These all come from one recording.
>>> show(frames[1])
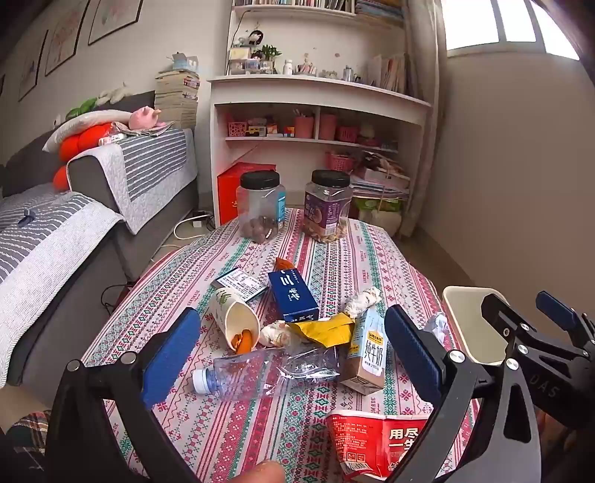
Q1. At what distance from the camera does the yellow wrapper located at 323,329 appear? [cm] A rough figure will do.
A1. Roughly 28 cm

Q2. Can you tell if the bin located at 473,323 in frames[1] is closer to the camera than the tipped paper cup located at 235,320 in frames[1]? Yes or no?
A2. No

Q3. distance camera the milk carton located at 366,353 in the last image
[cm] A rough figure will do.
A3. Roughly 26 cm

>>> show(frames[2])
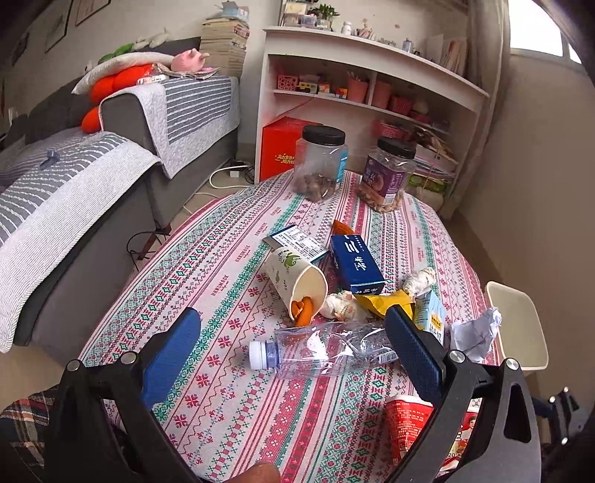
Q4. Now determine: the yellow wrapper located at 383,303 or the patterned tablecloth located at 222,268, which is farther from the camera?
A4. The patterned tablecloth

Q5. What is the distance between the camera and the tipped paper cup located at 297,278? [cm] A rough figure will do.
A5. Roughly 24 cm

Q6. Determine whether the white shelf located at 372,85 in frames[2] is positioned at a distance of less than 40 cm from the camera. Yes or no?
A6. No

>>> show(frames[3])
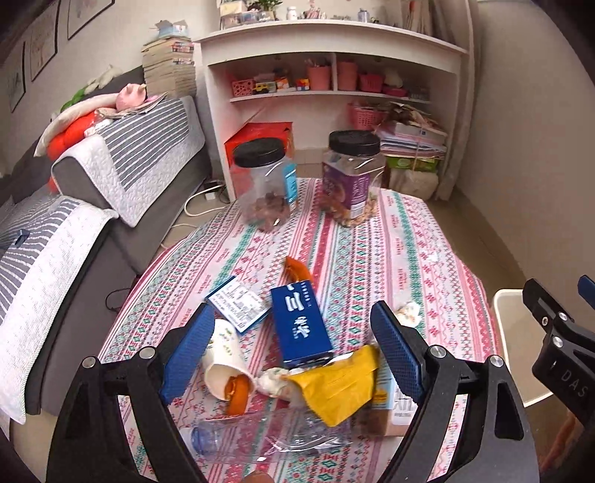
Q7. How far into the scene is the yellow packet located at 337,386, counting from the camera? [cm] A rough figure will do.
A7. Roughly 19 cm

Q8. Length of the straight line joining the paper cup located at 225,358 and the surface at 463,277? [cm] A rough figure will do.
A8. Roughly 39 cm

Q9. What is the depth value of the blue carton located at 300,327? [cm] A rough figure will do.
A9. Roughly 25 cm

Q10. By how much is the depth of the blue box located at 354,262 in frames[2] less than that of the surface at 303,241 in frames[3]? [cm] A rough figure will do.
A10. 9 cm

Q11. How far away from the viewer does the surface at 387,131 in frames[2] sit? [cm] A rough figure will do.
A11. Roughly 103 cm

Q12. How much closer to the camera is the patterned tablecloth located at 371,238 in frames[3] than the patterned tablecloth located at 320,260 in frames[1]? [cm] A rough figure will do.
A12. 10 cm

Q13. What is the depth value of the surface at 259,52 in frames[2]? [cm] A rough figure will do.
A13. Roughly 90 cm

